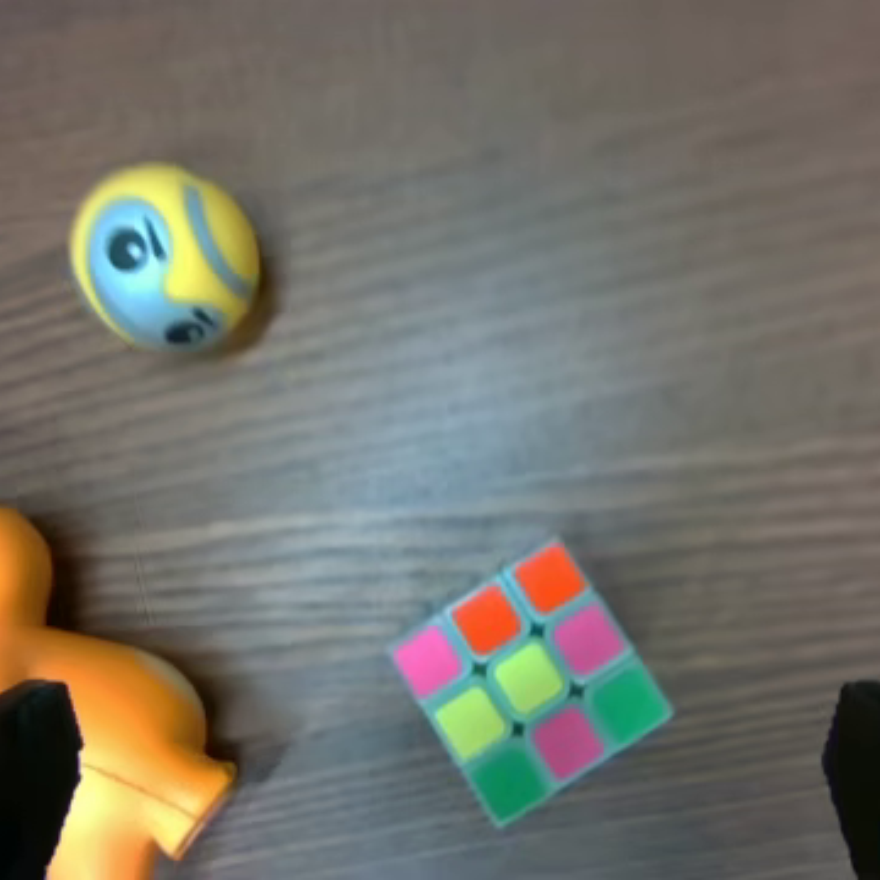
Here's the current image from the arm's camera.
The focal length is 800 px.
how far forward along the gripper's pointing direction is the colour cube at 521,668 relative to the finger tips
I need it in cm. About 9.3cm along the axis.
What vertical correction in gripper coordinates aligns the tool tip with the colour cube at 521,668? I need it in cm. The gripper should go 7.1cm down.
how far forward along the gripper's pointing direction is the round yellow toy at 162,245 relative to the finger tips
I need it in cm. About 16.1cm along the axis.
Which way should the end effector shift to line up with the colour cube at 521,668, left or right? Going by the photo, right.
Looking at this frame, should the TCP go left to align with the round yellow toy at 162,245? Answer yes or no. Yes
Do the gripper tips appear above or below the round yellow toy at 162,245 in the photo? The gripper tips appear below the round yellow toy at 162,245 in the photo.
